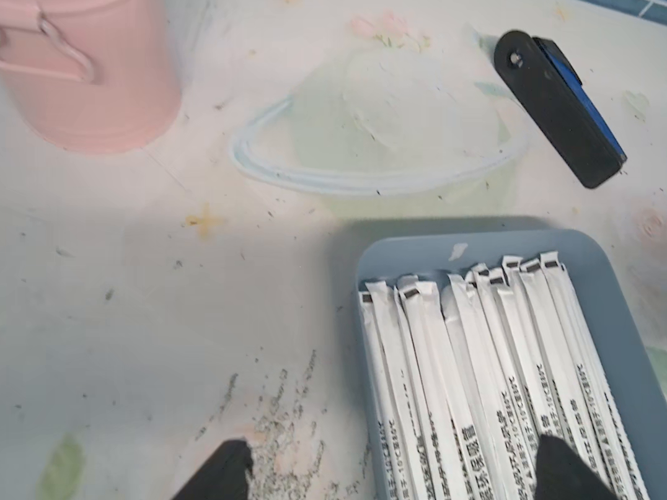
Gripper-view vertical move to the pink cup @ <70, 30>:
up
gripper advance needed to reach the pink cup @ <70, 30> (centimeters):
14.1
end effector lateral offset to the pink cup @ <70, 30> (centimeters; positive means left):
14.5
